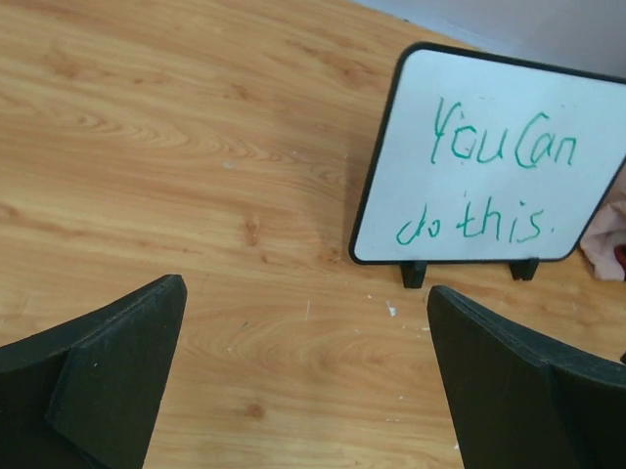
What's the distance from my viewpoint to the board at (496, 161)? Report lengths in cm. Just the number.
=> 40.8
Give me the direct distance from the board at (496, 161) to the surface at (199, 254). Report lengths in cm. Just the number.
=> 29.8
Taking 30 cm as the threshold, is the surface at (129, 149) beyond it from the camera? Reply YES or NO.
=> YES.
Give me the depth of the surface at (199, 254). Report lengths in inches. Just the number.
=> 15.6
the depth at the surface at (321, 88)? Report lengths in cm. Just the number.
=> 54.4
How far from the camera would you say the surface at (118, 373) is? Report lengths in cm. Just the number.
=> 9.9
